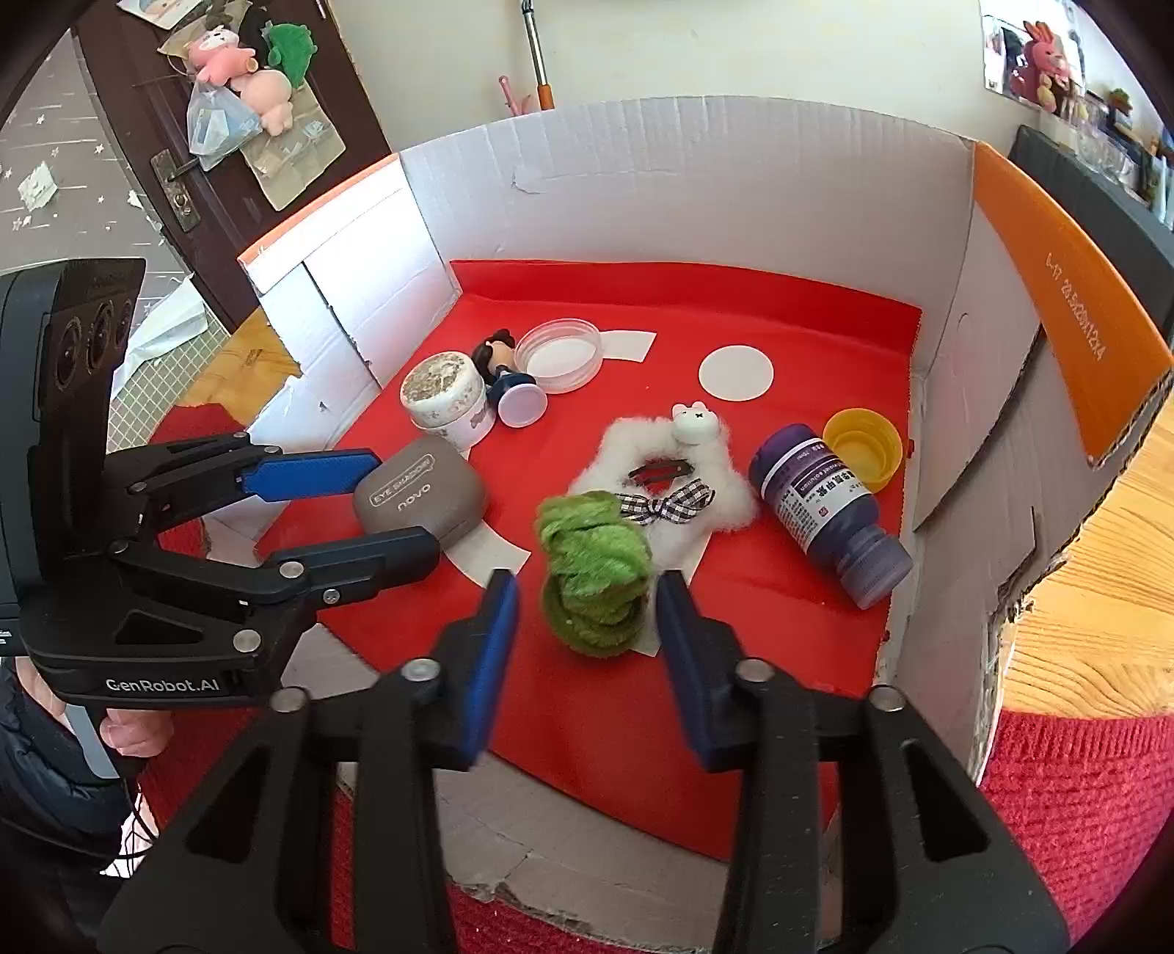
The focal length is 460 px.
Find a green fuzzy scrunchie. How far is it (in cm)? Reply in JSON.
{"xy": [593, 571], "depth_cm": 10.7}
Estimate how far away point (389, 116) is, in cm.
108.9
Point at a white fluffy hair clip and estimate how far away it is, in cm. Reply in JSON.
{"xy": [665, 470], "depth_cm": 15.1}
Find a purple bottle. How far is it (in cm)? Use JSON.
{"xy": [826, 507], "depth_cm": 11.1}
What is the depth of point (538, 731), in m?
0.115
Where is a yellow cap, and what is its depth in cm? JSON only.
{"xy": [863, 448], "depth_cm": 13.9}
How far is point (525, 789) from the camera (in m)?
0.100
